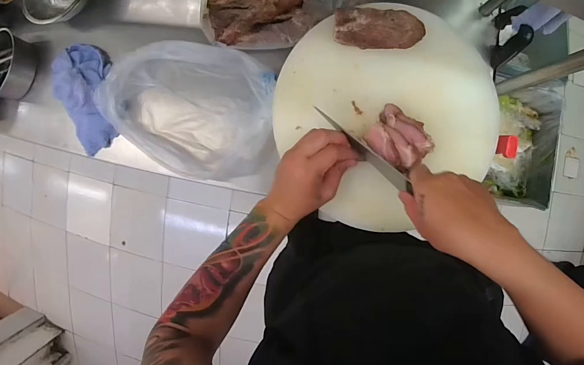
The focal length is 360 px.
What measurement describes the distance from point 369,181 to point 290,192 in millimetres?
122

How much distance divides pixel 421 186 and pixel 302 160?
16.2 centimetres

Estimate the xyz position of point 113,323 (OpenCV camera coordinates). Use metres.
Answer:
(-0.886, 0.669, 1.479)

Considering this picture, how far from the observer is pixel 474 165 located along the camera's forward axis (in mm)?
510

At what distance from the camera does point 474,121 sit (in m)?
0.505

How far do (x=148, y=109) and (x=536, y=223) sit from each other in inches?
64.65

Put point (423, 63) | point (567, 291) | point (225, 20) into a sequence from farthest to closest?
1. point (225, 20)
2. point (423, 63)
3. point (567, 291)

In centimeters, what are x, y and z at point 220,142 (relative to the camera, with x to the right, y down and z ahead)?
(-13.5, -7.3, 66.0)

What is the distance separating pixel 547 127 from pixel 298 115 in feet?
2.549

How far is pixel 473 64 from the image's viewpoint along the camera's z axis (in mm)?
498

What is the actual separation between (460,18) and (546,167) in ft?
1.722

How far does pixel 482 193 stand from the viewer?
1.154 ft

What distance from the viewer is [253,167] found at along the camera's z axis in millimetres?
624

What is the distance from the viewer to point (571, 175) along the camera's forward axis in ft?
4.548

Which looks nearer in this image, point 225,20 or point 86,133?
point 225,20

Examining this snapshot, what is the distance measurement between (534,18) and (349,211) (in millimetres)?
453

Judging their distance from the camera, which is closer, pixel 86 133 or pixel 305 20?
pixel 305 20

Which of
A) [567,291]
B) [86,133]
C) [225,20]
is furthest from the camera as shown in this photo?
[86,133]

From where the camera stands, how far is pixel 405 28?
1.598ft

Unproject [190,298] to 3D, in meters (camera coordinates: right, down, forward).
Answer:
(-0.138, 0.151, 0.442)

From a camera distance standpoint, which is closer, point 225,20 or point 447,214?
point 447,214

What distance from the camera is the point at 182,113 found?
64.4 centimetres

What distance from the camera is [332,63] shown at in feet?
1.735
